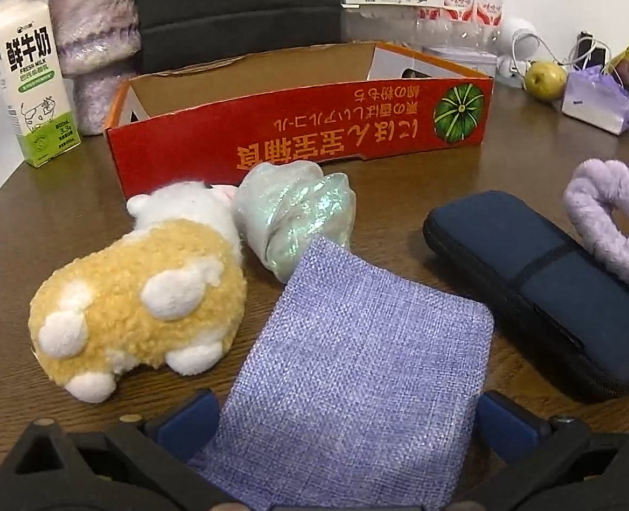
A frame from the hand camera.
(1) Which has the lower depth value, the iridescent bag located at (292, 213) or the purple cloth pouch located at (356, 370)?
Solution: Comparing the iridescent bag located at (292, 213) with the purple cloth pouch located at (356, 370), the nearer to the camera is the purple cloth pouch.
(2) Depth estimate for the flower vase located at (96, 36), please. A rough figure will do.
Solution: Judging by eye, the flower vase located at (96, 36) is 0.39 metres from the camera.
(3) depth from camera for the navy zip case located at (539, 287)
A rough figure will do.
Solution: In this image, the depth of the navy zip case located at (539, 287) is roughly 0.16 metres.
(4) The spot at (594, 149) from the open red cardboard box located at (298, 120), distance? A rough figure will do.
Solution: The distance of the spot at (594, 149) from the open red cardboard box located at (298, 120) is about 0.36 metres.
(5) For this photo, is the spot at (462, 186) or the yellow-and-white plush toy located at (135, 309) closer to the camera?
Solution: Looking at the spot at (462, 186) and the yellow-and-white plush toy located at (135, 309), what sits nearer the lens is the yellow-and-white plush toy located at (135, 309).
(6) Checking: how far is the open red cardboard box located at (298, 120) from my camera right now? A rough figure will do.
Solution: Judging by eye, the open red cardboard box located at (298, 120) is 0.28 metres from the camera.
